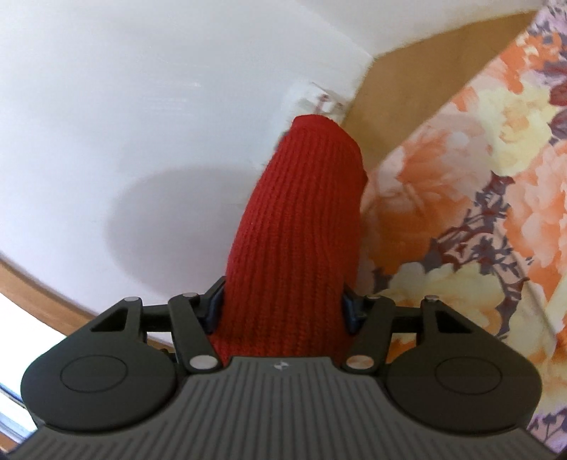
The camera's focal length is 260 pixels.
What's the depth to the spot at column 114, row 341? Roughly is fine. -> The spot at column 114, row 341 appears at a camera distance of 2 inches.
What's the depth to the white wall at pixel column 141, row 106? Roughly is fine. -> The white wall at pixel column 141, row 106 appears at a camera distance of 15 inches.
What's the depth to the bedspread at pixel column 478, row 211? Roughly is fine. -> The bedspread at pixel column 478, row 211 appears at a camera distance of 7 inches.
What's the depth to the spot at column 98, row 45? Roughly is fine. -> The spot at column 98, row 45 appears at a camera distance of 12 inches.
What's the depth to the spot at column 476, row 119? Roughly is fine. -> The spot at column 476, row 119 appears at a camera distance of 8 inches.
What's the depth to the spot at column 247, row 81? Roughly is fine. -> The spot at column 247, row 81 appears at a camera distance of 17 inches.
